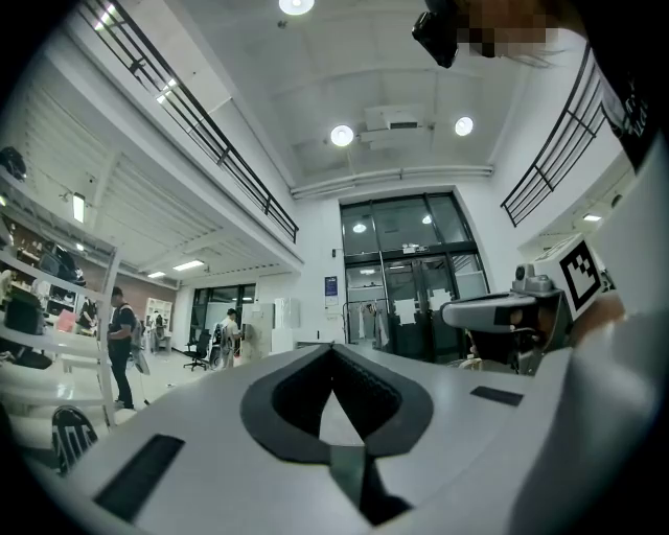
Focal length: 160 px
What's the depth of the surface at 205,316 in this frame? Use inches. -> 166.5
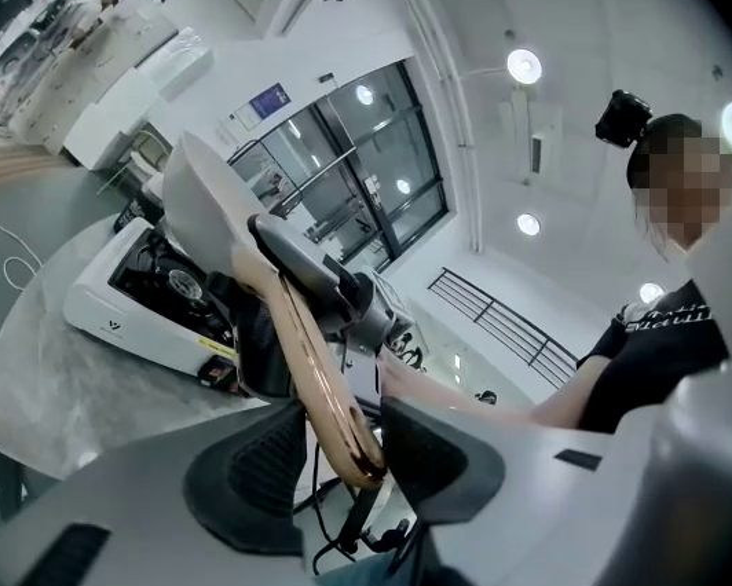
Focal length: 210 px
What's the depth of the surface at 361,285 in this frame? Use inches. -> 7.5
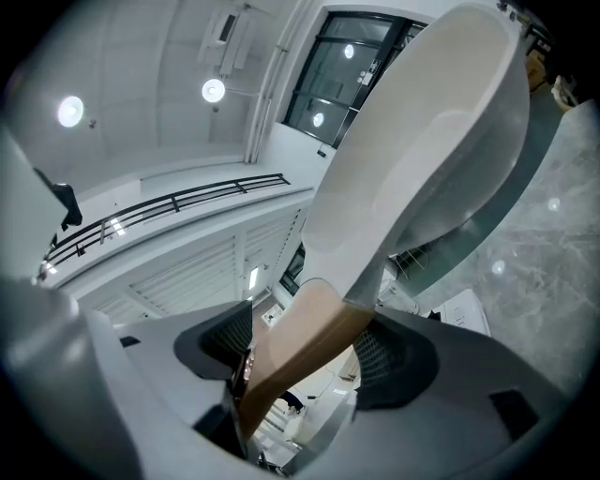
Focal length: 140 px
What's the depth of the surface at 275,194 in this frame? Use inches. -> 93.7
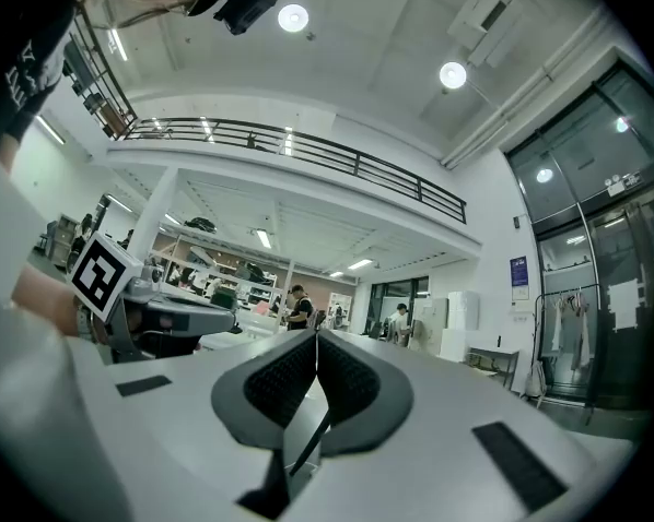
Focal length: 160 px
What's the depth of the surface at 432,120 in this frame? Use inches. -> 109.5
